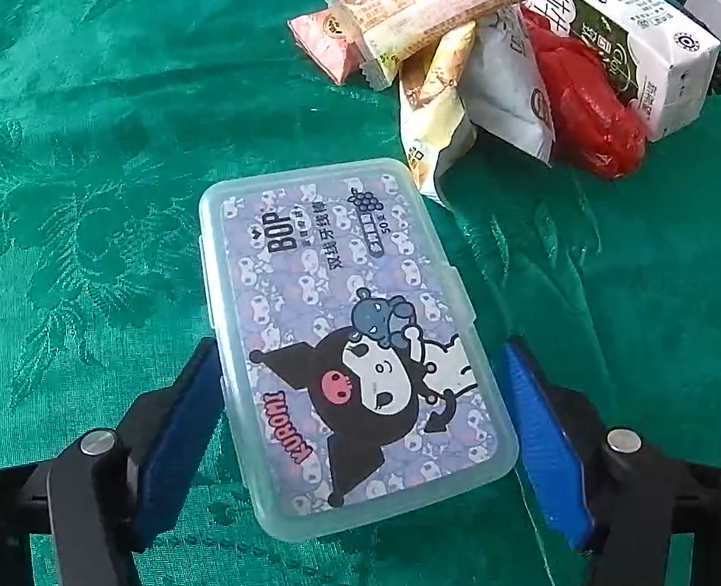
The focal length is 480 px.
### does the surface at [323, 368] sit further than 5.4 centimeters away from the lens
Yes

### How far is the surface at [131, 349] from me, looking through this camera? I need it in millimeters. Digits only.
128

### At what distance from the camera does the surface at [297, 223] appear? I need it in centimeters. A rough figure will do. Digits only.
12

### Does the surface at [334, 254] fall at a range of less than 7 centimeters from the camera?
No

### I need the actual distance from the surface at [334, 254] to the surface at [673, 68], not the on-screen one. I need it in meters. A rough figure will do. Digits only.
0.15

